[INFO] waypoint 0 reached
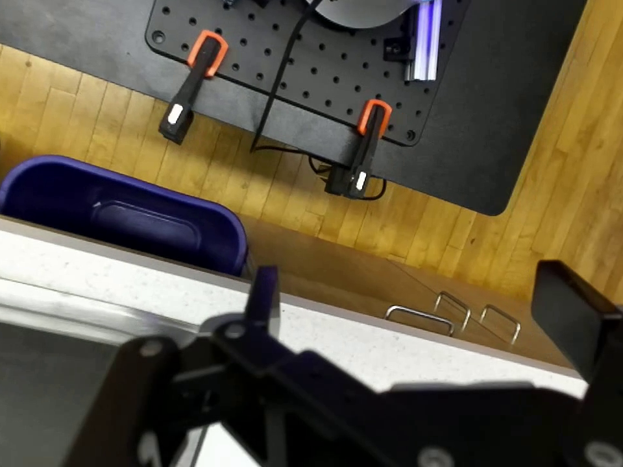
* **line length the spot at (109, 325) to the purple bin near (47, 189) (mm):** 483
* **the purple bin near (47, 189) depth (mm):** 832
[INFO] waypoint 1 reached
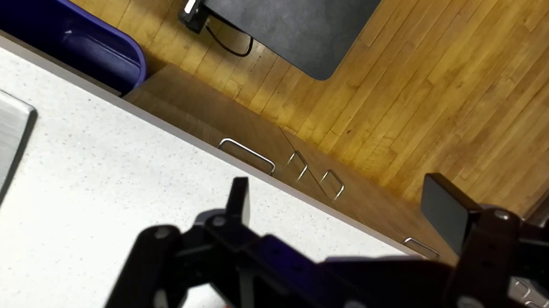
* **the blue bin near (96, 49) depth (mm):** 1066
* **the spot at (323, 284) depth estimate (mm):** 76
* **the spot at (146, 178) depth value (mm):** 401
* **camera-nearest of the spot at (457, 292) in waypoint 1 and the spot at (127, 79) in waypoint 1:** spot at (457, 292) in waypoint 1
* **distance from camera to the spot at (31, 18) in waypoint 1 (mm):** 878
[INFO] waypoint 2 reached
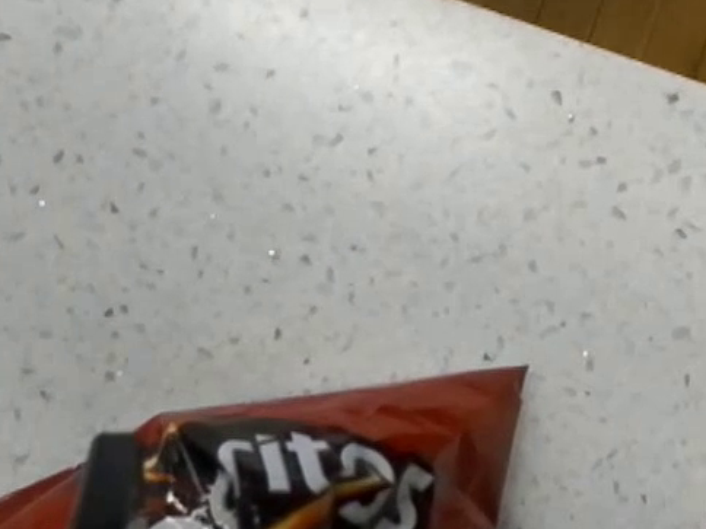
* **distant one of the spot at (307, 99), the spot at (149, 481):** spot at (307, 99)
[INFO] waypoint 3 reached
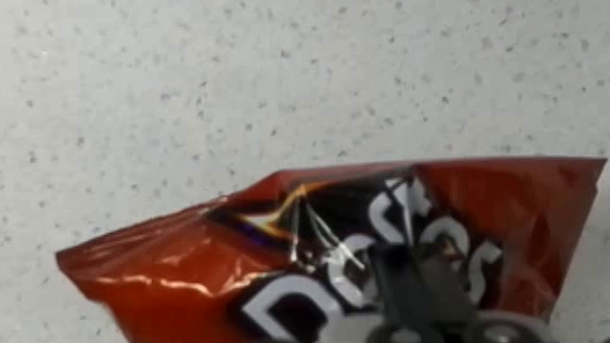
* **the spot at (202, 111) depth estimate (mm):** 285
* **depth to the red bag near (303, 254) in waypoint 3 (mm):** 161
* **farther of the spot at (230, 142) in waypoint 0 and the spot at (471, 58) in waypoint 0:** spot at (230, 142) in waypoint 0
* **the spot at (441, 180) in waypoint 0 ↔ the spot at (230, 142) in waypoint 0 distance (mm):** 774
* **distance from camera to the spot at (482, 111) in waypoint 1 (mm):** 1352
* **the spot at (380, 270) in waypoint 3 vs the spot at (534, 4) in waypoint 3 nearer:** spot at (380, 270) in waypoint 3
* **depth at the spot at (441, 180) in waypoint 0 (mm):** 550
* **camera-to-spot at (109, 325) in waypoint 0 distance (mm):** 463
